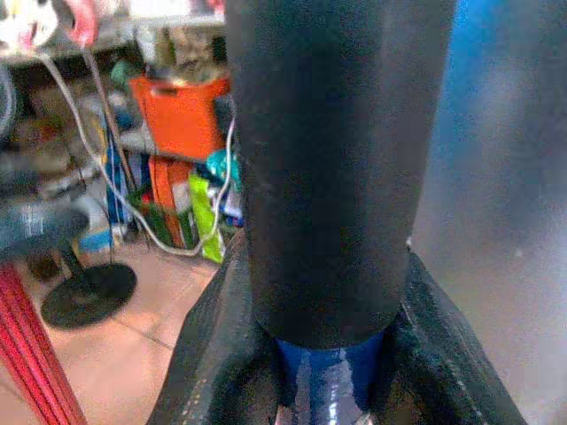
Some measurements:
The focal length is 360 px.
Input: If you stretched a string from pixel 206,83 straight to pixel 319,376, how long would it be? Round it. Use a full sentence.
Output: The distance of pixel 206,83 from pixel 319,376 is about 91 cm.
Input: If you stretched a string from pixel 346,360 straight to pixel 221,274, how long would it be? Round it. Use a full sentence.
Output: The distance of pixel 346,360 from pixel 221,274 is about 3 cm.
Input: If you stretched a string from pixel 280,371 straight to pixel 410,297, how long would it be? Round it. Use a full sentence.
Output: The distance of pixel 280,371 from pixel 410,297 is about 3 cm.
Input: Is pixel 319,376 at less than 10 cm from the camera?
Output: Yes.
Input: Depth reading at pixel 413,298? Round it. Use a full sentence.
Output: Relative to the camera, pixel 413,298 sits at a depth of 6 cm.
